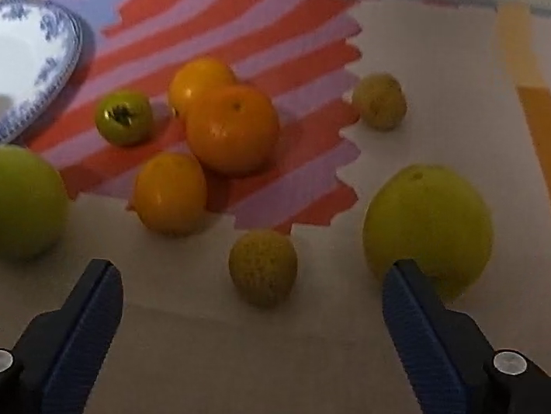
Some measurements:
1. Which side edge of the image is the small green fruit @ x=14, y=200 not nearer to than the orange fruit @ x=234, y=123, left or right?
Right.
2. If the small green fruit @ x=14, y=200 and the orange fruit @ x=234, y=123 swapped places, on which side of the orange fruit @ x=234, y=123 would the small green fruit @ x=14, y=200 then be in the image, right or left?
Right.
